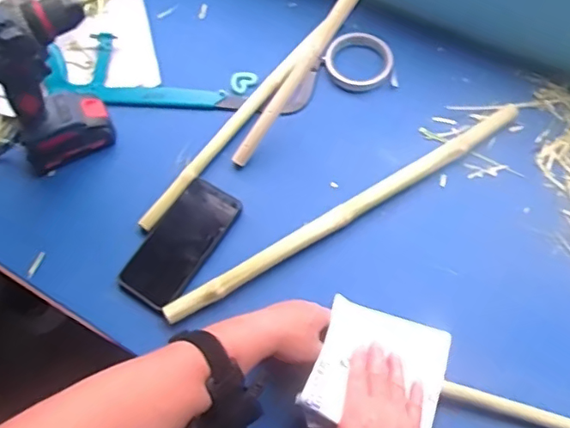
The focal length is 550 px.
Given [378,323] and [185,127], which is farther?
[185,127]

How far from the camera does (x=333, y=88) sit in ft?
2.511

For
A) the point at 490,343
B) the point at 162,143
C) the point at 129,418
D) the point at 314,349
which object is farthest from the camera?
the point at 162,143

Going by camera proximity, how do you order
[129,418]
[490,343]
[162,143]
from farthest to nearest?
[162,143], [490,343], [129,418]

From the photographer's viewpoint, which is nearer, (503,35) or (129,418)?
(129,418)

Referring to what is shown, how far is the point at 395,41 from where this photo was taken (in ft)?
2.595

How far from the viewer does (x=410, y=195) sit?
2.276 ft

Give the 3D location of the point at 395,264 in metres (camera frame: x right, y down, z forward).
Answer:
(0.132, 0.060, 0.660)

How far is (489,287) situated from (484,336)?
58 millimetres

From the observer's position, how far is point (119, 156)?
0.756 meters

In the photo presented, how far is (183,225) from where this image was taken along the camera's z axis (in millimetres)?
682

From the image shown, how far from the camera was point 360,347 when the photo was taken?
0.599 m

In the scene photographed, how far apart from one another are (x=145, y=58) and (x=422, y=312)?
0.527m

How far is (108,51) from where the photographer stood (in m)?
0.805

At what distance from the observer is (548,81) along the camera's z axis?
0.746 meters

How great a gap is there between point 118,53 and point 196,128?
171mm

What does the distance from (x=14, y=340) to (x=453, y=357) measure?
126.9cm

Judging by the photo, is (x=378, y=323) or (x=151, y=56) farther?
(x=151, y=56)

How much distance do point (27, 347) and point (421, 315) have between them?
1242 millimetres

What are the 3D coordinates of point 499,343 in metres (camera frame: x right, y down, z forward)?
(0.242, 0.146, 0.623)

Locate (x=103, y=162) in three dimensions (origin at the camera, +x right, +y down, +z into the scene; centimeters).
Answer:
(-25.0, -7.0, 75.8)

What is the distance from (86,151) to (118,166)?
0.153 feet

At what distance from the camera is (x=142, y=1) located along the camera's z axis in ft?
2.721
